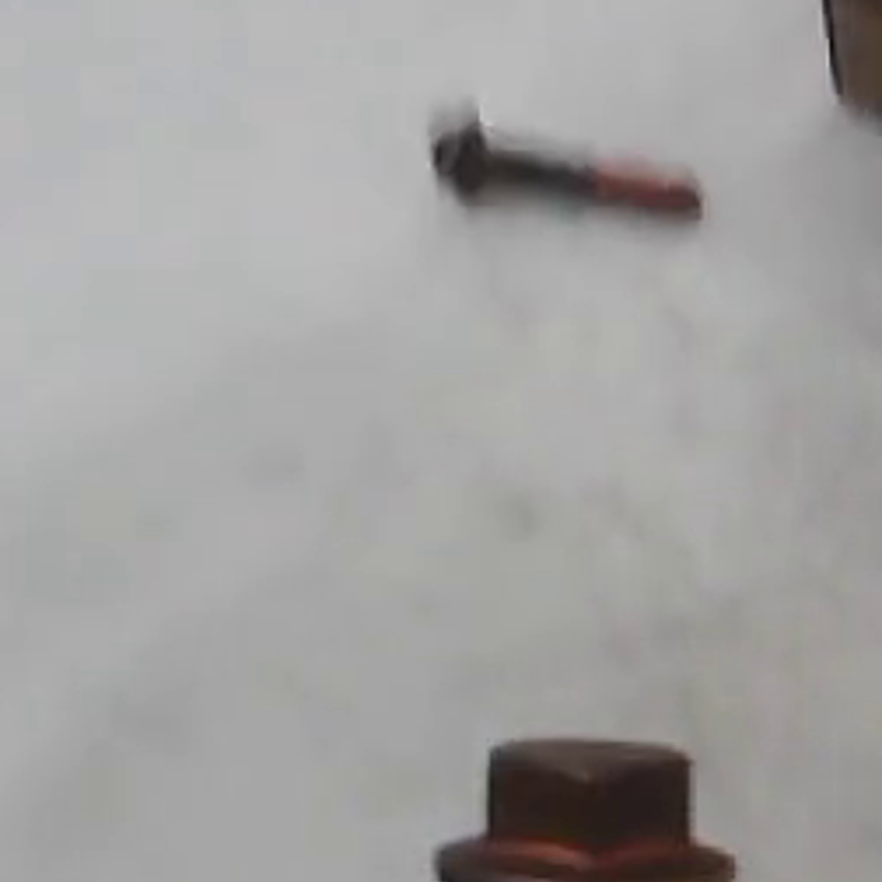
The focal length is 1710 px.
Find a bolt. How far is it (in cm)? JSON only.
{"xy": [481, 162], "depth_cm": 48.4}
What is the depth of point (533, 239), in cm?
47.9
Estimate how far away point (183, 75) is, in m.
0.542
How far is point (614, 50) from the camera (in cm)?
50.9
